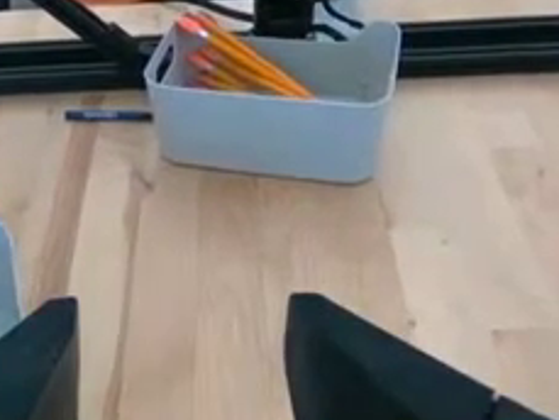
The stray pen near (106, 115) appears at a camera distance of 72.0 centimeters.
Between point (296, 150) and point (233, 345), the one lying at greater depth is point (296, 150).
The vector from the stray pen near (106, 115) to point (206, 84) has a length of 10.2 centimeters.
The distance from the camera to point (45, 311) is 9.4 centimeters.
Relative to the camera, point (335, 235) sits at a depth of 60.7 centimeters.
